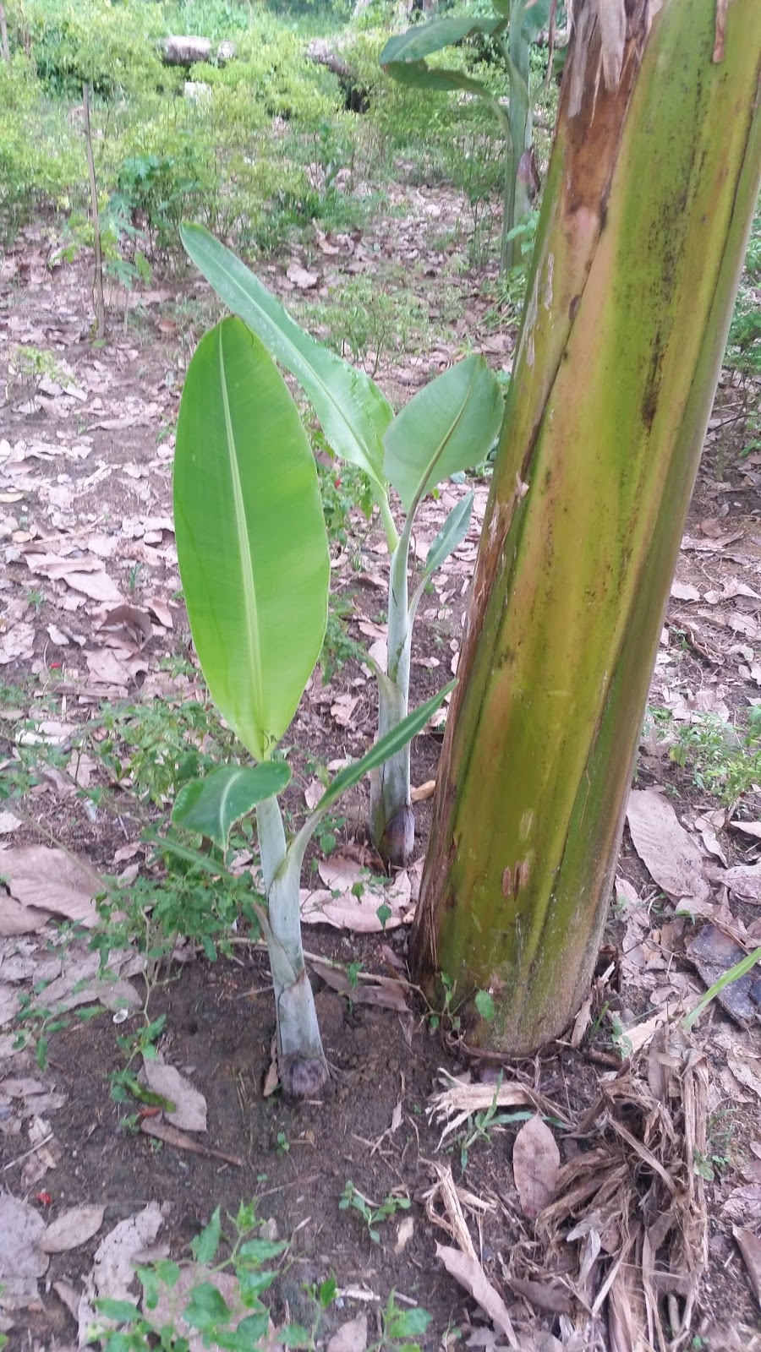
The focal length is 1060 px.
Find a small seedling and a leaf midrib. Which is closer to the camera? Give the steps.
Small seedling: pixel (380, 459), depth ≈ 113.2 cm
Leaf midrib: pixel (244, 558), depth ≈ 87.0 cm
Comparison: 87.0 < 113.2
Closer: leaf midrib
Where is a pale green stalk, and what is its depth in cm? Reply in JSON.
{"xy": [288, 957], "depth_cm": 102.7}
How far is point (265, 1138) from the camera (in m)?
1.073
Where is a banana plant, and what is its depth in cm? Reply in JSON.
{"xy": [259, 632], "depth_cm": 89.1}
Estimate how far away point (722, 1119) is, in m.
1.143
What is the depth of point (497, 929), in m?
1.098
